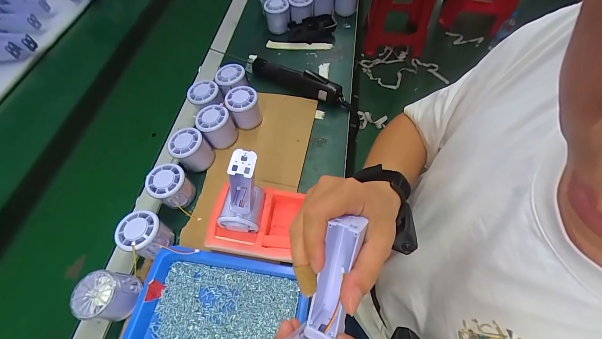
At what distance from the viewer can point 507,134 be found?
24.1 cm

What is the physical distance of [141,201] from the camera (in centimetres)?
45.8

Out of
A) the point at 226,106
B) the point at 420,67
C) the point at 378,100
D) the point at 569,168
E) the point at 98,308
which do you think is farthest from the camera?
the point at 420,67

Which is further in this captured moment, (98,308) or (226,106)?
(226,106)

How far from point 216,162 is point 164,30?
2.135 ft

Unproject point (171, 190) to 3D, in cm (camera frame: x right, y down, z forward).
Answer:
(-18.9, 3.1, 39.4)

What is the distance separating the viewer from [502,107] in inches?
10.10

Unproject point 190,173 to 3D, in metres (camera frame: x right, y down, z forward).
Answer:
(-0.190, 0.007, 0.461)

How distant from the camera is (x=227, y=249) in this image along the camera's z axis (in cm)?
36.9

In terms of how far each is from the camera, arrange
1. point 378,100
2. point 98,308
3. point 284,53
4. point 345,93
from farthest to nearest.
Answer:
point 378,100 → point 345,93 → point 284,53 → point 98,308

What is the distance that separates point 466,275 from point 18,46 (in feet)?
2.969

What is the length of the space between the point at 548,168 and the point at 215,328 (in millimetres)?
390

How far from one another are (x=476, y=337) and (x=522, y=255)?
0.319ft

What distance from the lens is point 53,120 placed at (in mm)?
675

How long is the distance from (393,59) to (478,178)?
164.6cm

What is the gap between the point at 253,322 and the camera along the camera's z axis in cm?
35.0

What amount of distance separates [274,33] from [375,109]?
3.135 ft

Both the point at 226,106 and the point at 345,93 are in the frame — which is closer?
the point at 226,106

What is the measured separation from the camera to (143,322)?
0.356 metres

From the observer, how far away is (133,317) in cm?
35.8

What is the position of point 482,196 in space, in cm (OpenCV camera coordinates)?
(16.9, 2.5, 25.1)

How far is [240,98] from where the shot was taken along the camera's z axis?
458 mm

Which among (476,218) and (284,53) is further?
(284,53)
